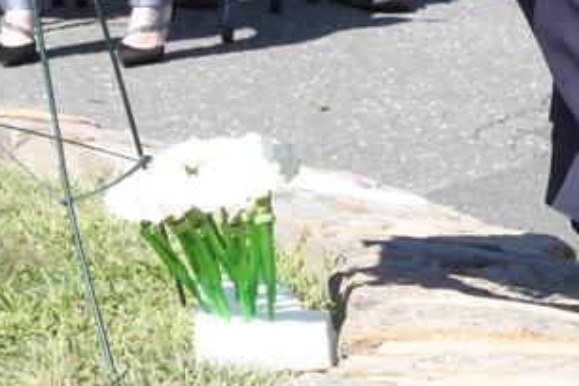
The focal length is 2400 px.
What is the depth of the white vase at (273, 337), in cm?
334.8
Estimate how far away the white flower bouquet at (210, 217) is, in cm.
337.7
